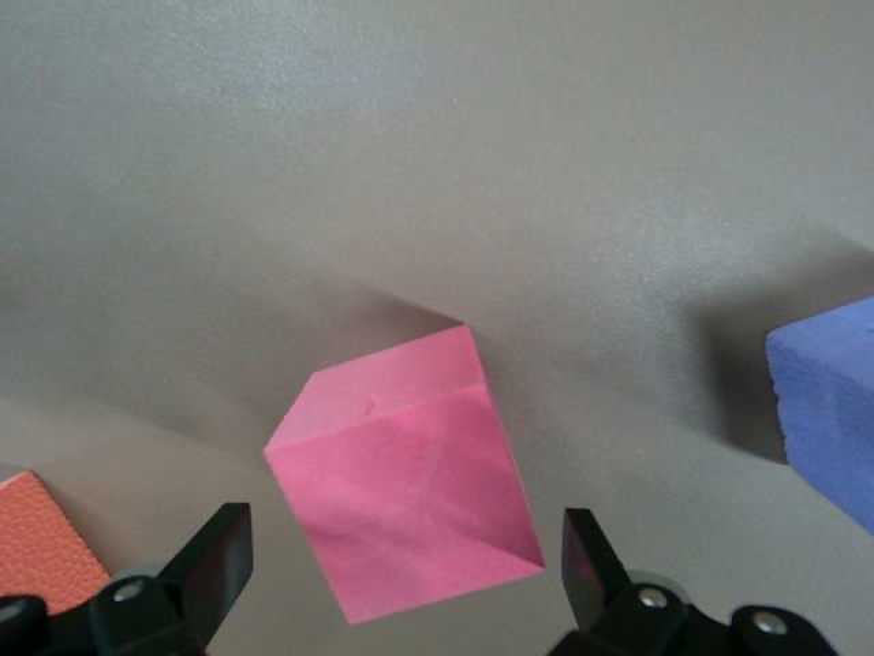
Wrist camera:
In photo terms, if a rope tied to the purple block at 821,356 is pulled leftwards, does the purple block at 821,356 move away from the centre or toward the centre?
toward the centre
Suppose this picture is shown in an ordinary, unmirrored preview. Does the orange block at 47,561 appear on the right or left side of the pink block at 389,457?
left
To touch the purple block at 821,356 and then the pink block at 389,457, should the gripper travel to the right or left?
left
